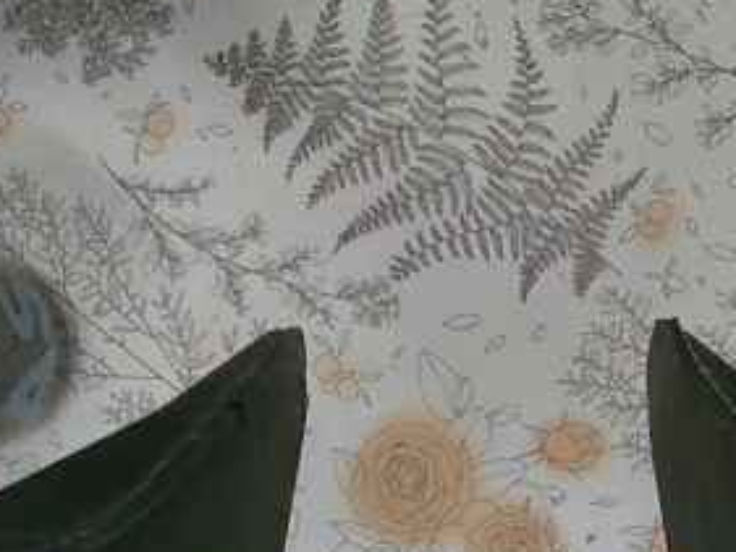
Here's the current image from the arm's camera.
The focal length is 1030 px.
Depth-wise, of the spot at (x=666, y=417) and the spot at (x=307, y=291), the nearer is the spot at (x=666, y=417).
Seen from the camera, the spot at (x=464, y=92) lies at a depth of 352 millimetres.
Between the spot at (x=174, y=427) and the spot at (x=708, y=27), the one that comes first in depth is the spot at (x=174, y=427).
